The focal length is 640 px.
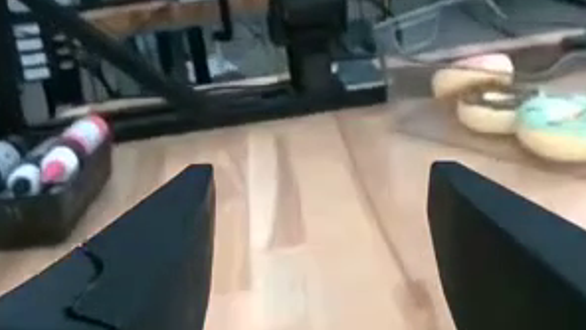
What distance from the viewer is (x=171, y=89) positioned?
2.408 ft

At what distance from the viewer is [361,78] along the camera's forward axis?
761mm

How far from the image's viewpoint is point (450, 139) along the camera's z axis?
62.0cm

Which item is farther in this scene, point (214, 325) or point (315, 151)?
point (315, 151)

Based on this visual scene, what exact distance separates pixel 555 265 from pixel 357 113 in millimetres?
668

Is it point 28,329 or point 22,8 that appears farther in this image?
point 22,8

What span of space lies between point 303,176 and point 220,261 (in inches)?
5.60

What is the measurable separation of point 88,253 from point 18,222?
1.616 feet

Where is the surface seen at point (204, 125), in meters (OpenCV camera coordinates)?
(-0.103, -0.047, 0.750)

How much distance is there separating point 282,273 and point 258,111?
1.051ft

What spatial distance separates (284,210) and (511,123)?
0.737 ft

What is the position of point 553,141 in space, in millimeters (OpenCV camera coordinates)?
(215, -21, 538)

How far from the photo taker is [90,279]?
68mm

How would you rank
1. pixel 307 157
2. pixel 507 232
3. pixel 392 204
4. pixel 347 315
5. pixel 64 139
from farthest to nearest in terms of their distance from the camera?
1. pixel 307 157
2. pixel 64 139
3. pixel 392 204
4. pixel 347 315
5. pixel 507 232

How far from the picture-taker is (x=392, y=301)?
1.365 feet

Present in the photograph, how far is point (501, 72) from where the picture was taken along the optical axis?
2.109 feet

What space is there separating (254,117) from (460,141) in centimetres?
24.7

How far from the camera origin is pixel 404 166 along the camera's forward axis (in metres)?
0.59

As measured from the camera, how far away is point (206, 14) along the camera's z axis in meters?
1.70

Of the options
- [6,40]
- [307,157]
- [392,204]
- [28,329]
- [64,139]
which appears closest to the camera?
[28,329]

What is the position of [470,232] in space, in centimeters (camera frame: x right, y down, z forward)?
(2.4, 0.9, 9.0)

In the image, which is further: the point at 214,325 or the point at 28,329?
the point at 214,325

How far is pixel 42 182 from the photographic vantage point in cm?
53.4
